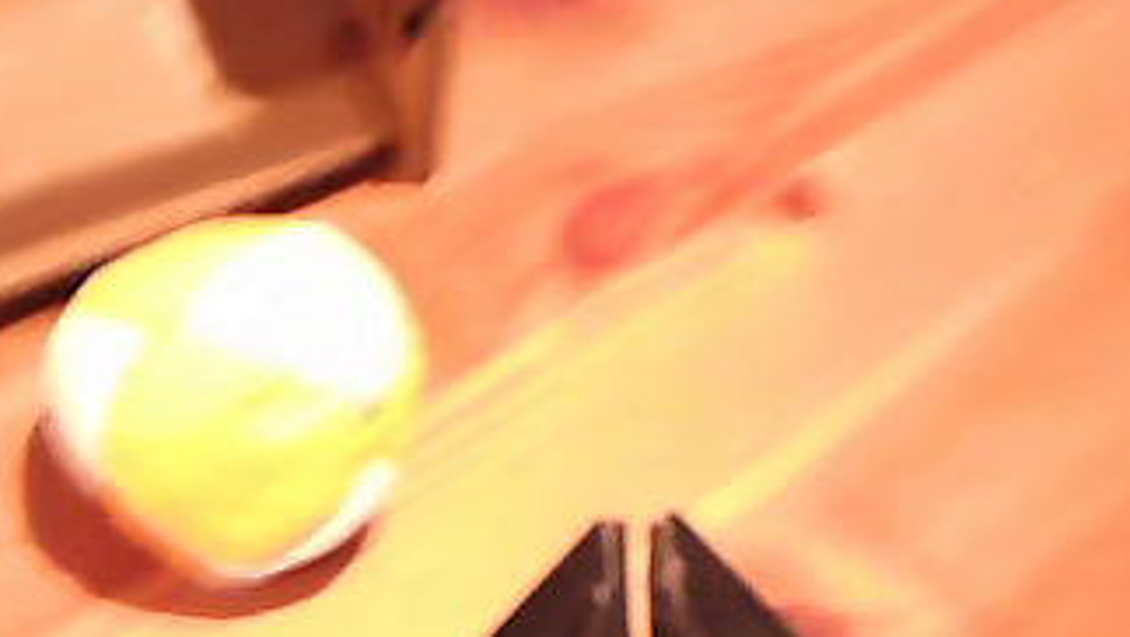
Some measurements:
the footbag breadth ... 5.3cm
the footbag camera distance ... 22.1cm
